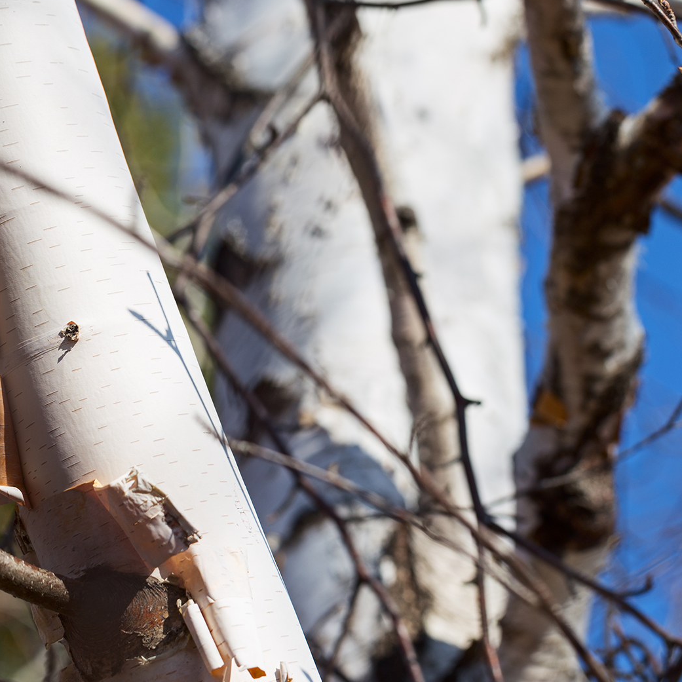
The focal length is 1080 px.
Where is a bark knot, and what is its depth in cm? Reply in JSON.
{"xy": [119, 620], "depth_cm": 33.3}
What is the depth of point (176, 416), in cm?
35.2
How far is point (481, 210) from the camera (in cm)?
78.7
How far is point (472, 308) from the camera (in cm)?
74.3
